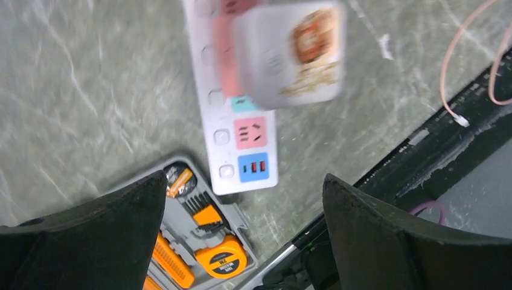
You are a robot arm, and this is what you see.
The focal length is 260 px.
Question: The power strip is how far from the camera? (Unit: centimeters)
Answer: 27.8 centimetres

Question: How far back from the lens is the socket at [253, 162]? (Unit: centimeters)
Answer: 30.0 centimetres

Question: Verify: width of the socket at [253, 162] > 6.5 centimetres?
Answer: No

